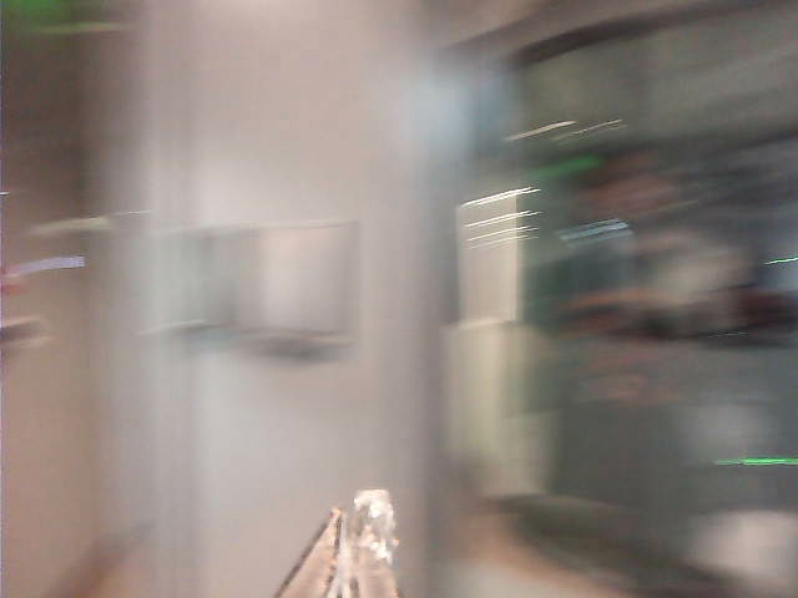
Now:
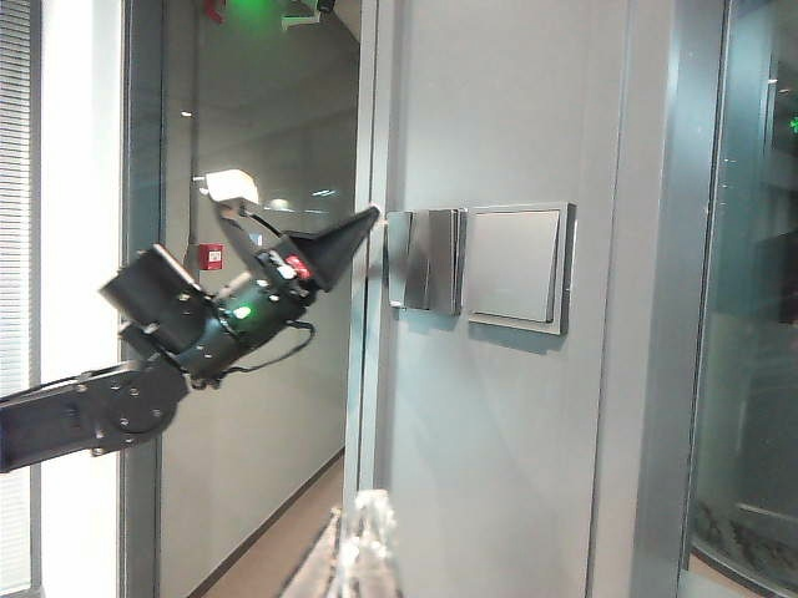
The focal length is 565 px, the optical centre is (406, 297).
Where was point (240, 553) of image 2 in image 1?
out of view
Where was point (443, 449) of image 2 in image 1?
[251, 468]
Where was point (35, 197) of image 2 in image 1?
out of view
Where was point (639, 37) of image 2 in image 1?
[401, 74]
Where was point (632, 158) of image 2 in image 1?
[401, 180]
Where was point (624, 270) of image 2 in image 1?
[400, 281]
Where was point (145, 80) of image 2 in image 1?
out of view
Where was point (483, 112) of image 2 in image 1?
[274, 134]
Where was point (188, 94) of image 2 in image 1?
out of view
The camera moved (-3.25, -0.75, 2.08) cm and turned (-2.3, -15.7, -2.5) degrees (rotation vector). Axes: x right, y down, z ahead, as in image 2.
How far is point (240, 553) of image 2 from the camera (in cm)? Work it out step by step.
Same point in image 1: out of view, so can't triangulate
Depth ≈ 235.3 cm
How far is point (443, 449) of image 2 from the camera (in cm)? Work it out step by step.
Same point in image 1: (251, 468)
Lens distortion: small
With the camera's turn undone = (251, 468) rotated by (2.3, 15.7, 2.5) degrees = (404, 434)
Disparity in x = 404 - 443 = -39 px
Pixels from centre = 404 - 406 = -2 px
Depth = (focal length · move right - pixels from centre · move ahead) / disparity = (565 · (-3.25) - (-2) · 2.08) / (-39) = (-1836.25 - (-4.16)) / (-39) = -1832.09 / (-39) = 47.0 cm
